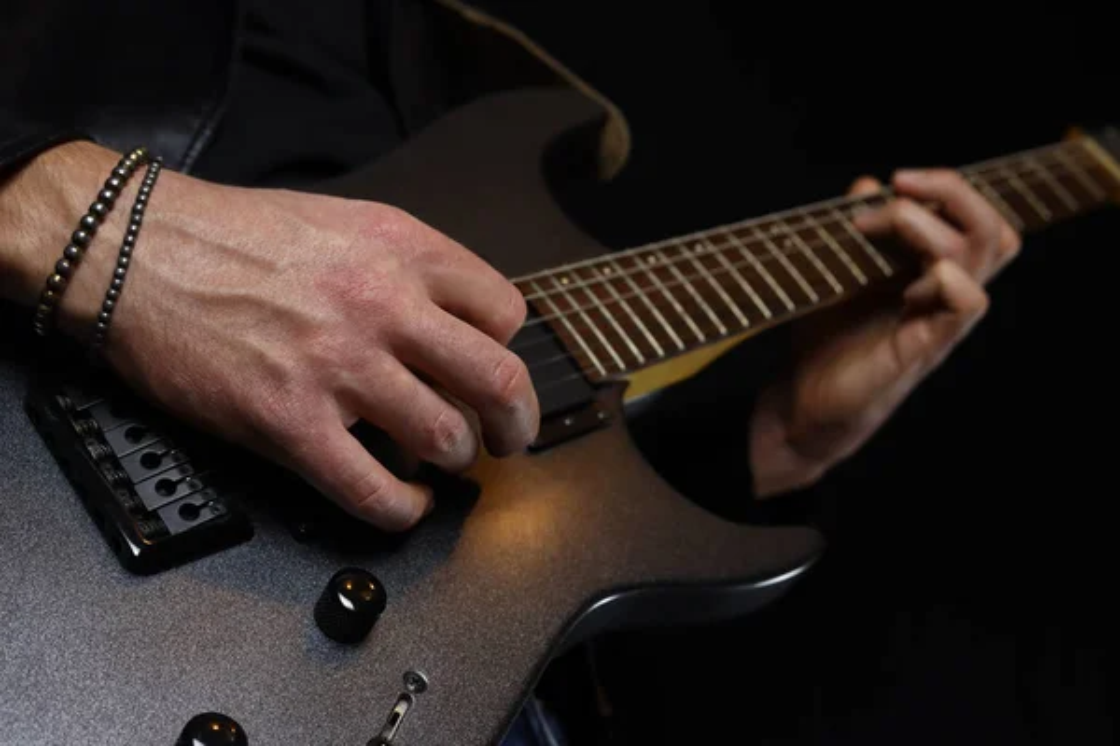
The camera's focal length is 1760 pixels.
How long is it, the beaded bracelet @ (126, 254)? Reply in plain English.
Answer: Looks like 0.062 m.
